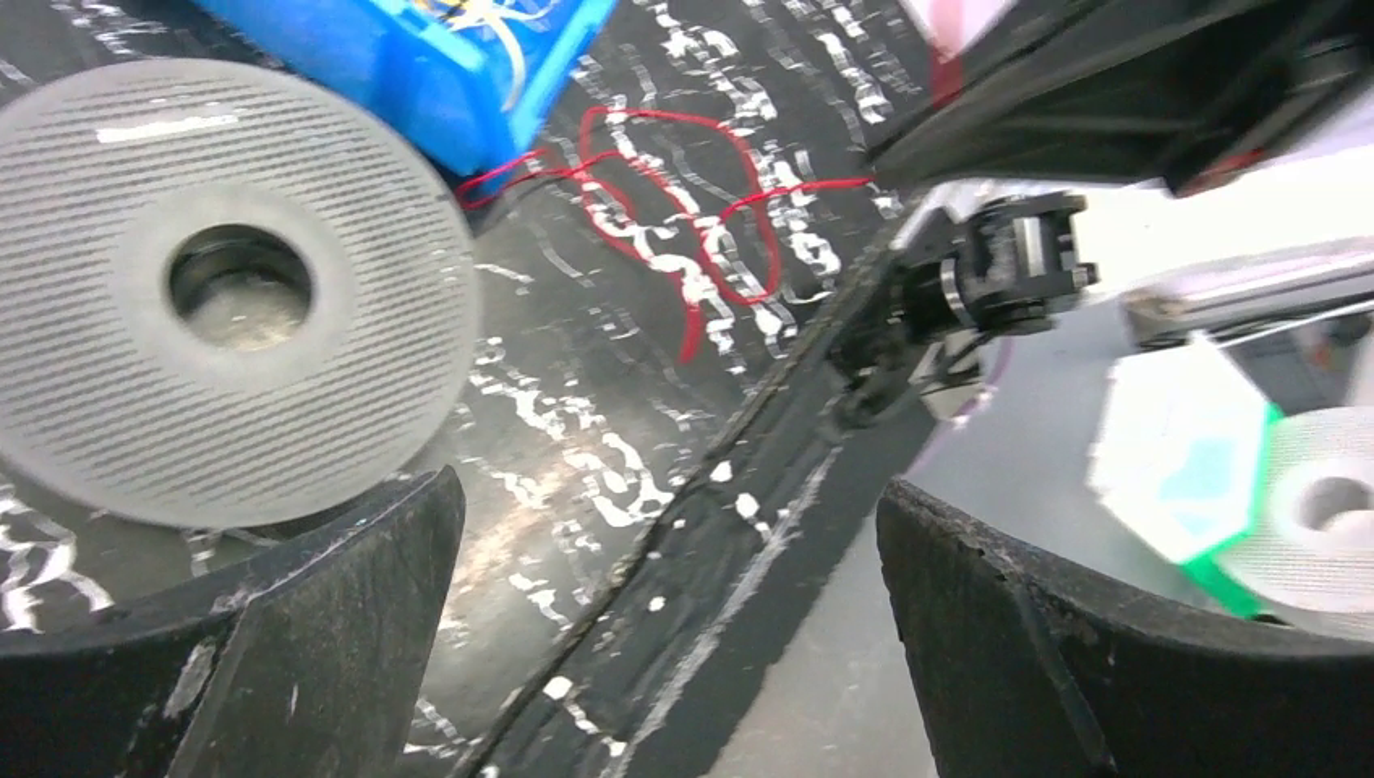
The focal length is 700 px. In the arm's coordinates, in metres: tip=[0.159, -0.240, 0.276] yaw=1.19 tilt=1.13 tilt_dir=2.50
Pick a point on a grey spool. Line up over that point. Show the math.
Grey spool: at (240, 284)
Where the gripper would land: (430, 504)
Offset right in the picture ≈ -0.098 m
Offset up in the picture ≈ 0.106 m
Picture right, in the arm's axes = (cos(yaw), sin(yaw)) = (cos(1.19), sin(1.19)) = (0.372, 0.928)
Picture up, in the arm's axes = (-sin(yaw), cos(yaw)) = (-0.928, 0.372)
Move = offset right · picture right + offset up · picture up = -0.098 · (0.372, 0.928) + 0.106 · (-0.928, 0.372) = (-0.135, -0.052) m
New position = tip + move = (0.159, -0.240) + (-0.135, -0.052) = (0.024, -0.292) m
Distance to move = √((-0.135)² + (-0.052)²) = 0.145 m
Lined up already (within 0.02 m)? 0.145 ≥ 0.02, so no
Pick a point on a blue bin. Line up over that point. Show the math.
Blue bin: at (426, 73)
Where the gripper would land: (430, 504)
Offset right in the picture ≈ -0.031 m
Offset up in the picture ≈ 0.191 m
Picture right, in the arm's axes = (cos(yaw), sin(yaw)) = (cos(1.19), sin(1.19)) = (0.372, 0.928)
Picture up, in the arm's axes = (-sin(yaw), cos(yaw)) = (-0.928, 0.372)
Move = offset right · picture right + offset up · picture up = -0.031 · (0.372, 0.928) + 0.191 · (-0.928, 0.372) = (-0.189, 0.042) m
New position = tip + move = (0.159, -0.240) + (-0.189, 0.042) = (-0.030, -0.198) m
Distance to move = √((-0.189)² + 0.042²) = 0.194 m
Lined up already (within 0.02 m)? 0.194 ≥ 0.02, so no
